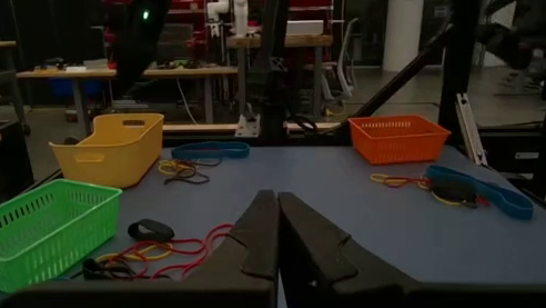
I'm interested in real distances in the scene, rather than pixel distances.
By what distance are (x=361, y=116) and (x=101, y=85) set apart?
3305 millimetres

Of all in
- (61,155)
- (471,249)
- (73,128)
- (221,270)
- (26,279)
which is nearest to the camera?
(221,270)

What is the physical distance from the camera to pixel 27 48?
12.996 feet

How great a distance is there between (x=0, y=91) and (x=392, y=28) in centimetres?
468.0

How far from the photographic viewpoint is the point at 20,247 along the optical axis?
404 mm

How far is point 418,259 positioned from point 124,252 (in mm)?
326

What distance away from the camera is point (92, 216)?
388mm

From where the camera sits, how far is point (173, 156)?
0.70 m

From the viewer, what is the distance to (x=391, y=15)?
15.646ft

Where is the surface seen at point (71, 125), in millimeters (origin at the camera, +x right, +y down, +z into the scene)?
(-2233, -319, 3813)

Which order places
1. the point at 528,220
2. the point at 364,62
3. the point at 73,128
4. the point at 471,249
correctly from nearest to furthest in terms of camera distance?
1. the point at 471,249
2. the point at 528,220
3. the point at 73,128
4. the point at 364,62

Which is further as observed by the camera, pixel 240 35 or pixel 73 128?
pixel 73 128

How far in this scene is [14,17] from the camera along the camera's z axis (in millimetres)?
3893

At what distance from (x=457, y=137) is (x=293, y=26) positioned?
2.09m

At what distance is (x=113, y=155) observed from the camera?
531 millimetres

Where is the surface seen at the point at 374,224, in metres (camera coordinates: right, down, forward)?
(0.128, 0.089, 0.469)

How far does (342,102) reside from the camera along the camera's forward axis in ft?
11.23

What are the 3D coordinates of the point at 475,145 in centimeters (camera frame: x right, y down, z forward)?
(37.5, -1.7, 69.0)

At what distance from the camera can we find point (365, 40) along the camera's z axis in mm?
4844

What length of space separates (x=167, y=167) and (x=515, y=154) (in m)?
0.71

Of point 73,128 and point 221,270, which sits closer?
point 221,270

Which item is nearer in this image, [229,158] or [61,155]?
[61,155]

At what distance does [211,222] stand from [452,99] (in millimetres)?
551
